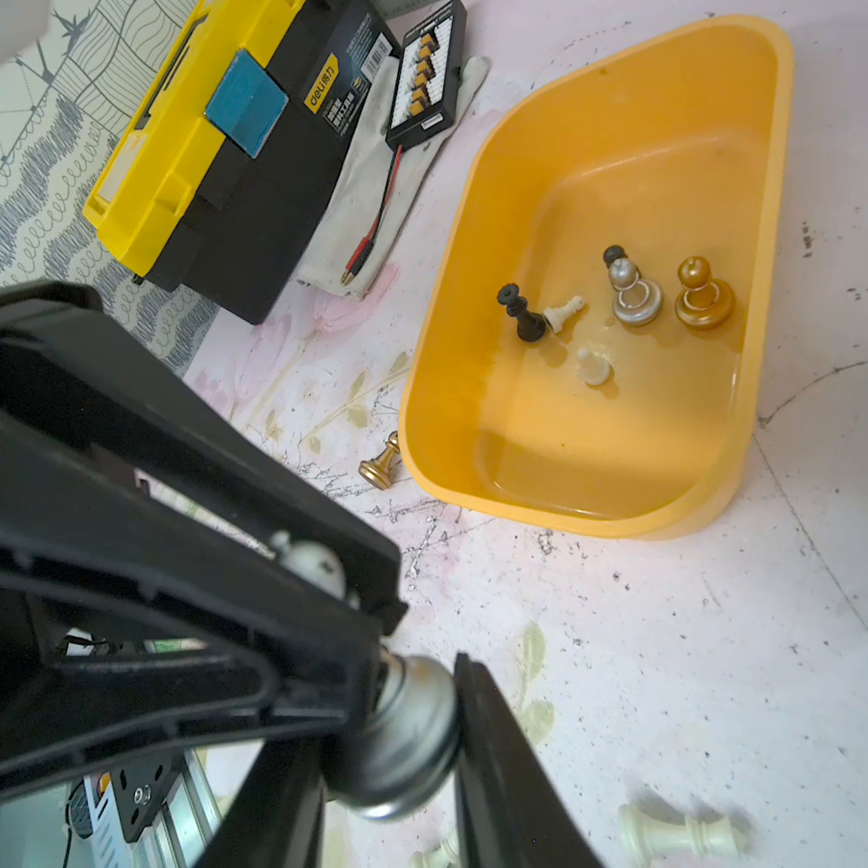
Prompt: Not the length, the width: how wide is the storage box?
[A] 352 mm
[B] 168 mm
Response: B

Prompt: distance camera the storage box
[A] 39 mm
[B] 74 mm
[C] 140 mm
[D] 266 mm
Response: D

